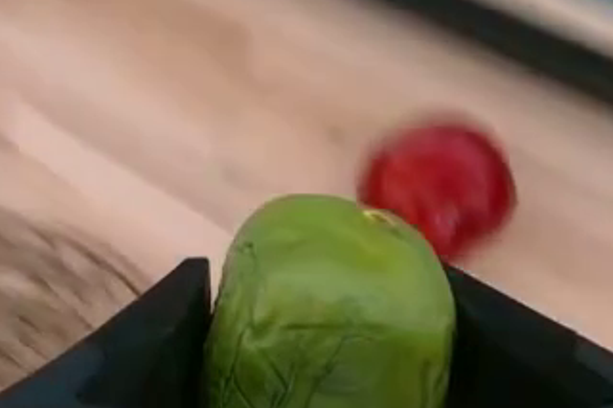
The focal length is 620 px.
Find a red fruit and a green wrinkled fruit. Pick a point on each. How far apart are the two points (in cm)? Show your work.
Red fruit: at (435, 186), depth ≈ 24.3 cm
Green wrinkled fruit: at (322, 353), depth ≈ 7.5 cm
Difference in the image plane ≈ 6.4 cm
Depth difference = 24.3 - 7.5 = 16.8 cm
Total distance = sqrt(difference in the image plane^2 + depth difference^2) = sqrt(6.4^2 + 16.8^2) = 18.0 cm
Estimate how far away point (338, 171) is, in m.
0.311
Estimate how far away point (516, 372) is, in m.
0.071
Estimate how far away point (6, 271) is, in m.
0.349
